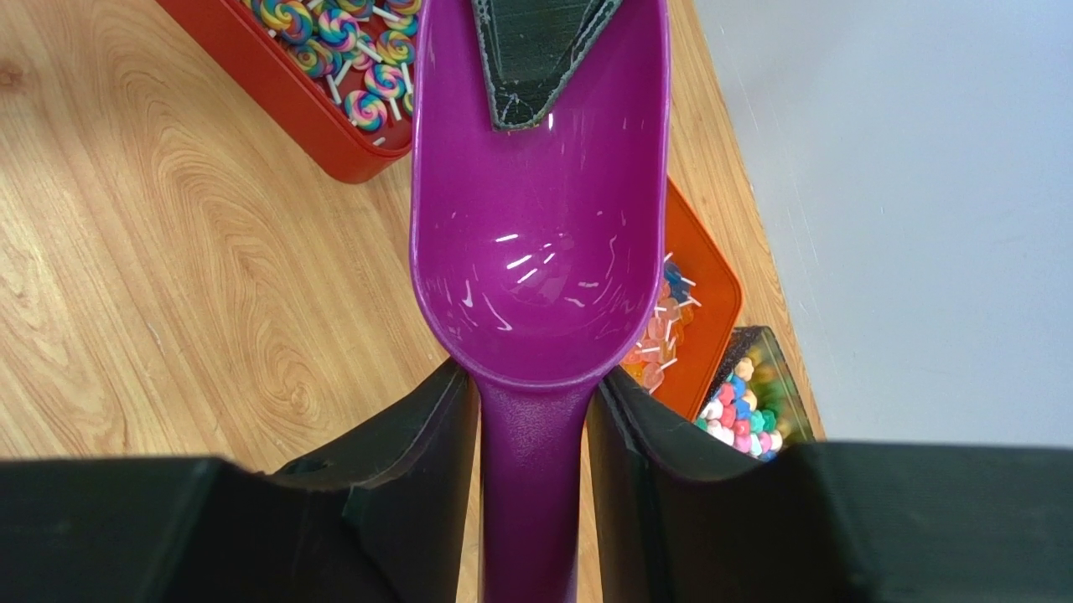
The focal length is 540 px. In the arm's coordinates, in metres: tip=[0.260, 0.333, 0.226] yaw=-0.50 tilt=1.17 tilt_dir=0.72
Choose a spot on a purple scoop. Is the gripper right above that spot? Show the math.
Purple scoop: at (540, 251)
Where the gripper would land: (306, 376)
Offset right in the image: about -0.013 m, after correcting for the viewing angle (in raw pixels, the point is right of the landing spot)
Offset up in the image: about 0.025 m
Image right, in the arm's axes = (cos(yaw), sin(yaw)) = (cos(-0.50), sin(-0.50)) = (0.878, -0.479)
Image up, in the arm's axes = (-sin(yaw), cos(yaw)) = (0.479, 0.878)
Move = offset right * image right + offset up * image up = -0.013 * (0.878, -0.479) + 0.025 * (0.479, 0.878) = (0.001, 0.028) m
New position = tip + move = (0.260, 0.333) + (0.001, 0.028) = (0.261, 0.361) m
Length of the move = sqrt(0.001^2 + 0.028^2) = 0.028 m
Lined up (within 0.02 m)? 0.028 >= 0.02, so no
